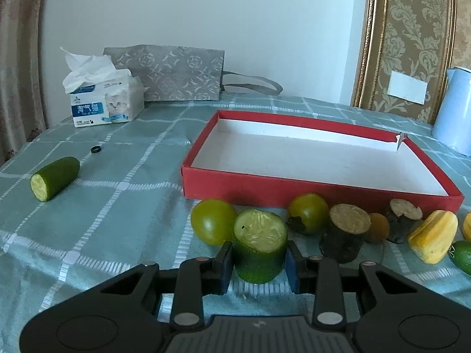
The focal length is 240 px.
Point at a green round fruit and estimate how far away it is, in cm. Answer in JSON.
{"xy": [212, 216], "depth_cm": 16.7}
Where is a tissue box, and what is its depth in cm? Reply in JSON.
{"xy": [117, 100], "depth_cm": 35.9}
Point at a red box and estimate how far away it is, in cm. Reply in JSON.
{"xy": [271, 148], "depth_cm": 32.8}
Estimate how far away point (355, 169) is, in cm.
30.6
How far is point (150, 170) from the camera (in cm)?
25.9
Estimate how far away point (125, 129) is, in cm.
35.8
